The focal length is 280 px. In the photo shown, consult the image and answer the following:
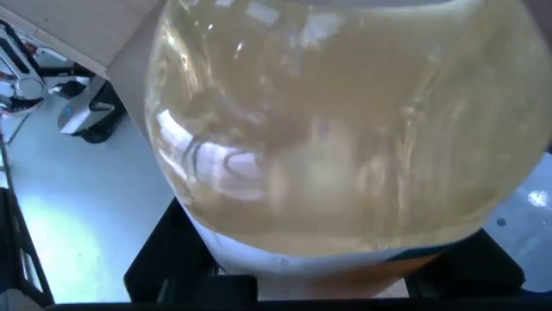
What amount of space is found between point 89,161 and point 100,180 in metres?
0.183

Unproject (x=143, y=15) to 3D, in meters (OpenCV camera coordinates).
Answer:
(-0.247, -0.260, 0.521)

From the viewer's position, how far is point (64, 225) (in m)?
1.456

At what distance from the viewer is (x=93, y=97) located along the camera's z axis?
139.8 cm

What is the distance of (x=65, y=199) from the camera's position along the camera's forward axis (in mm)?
1516

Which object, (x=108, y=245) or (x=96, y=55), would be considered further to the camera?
(x=108, y=245)

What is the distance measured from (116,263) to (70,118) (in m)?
0.763

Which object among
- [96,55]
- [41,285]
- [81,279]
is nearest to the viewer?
[41,285]

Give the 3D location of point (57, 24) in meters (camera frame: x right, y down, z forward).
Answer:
(-0.357, -0.213, 0.455)

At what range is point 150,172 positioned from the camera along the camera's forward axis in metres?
1.356

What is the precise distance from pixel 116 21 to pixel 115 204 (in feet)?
3.645

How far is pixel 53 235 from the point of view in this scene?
145.8cm

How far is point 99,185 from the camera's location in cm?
145.7

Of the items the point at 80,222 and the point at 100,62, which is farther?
the point at 80,222

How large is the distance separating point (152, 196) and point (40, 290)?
955 millimetres

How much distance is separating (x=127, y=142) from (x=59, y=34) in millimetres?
1121

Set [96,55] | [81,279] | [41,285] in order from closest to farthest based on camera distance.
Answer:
1. [41,285]
2. [96,55]
3. [81,279]

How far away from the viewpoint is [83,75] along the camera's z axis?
4.808 feet

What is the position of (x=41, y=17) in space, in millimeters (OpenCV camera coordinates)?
(-369, -217, 440)

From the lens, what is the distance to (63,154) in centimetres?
167.3

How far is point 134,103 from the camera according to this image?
457 mm

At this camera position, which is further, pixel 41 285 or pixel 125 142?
pixel 125 142

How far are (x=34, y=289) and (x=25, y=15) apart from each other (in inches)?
15.78
